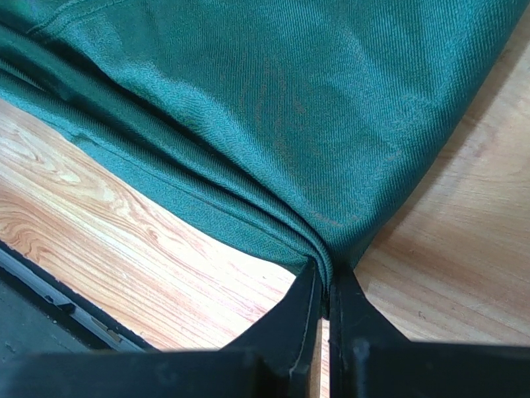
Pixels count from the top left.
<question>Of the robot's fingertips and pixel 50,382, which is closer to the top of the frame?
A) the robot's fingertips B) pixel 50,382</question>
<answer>A)</answer>
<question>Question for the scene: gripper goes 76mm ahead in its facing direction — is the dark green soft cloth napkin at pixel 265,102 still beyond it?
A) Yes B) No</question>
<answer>B)</answer>
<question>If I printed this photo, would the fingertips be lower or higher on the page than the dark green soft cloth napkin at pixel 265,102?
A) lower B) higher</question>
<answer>A)</answer>
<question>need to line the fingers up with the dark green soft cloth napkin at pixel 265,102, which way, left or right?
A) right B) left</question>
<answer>B)</answer>
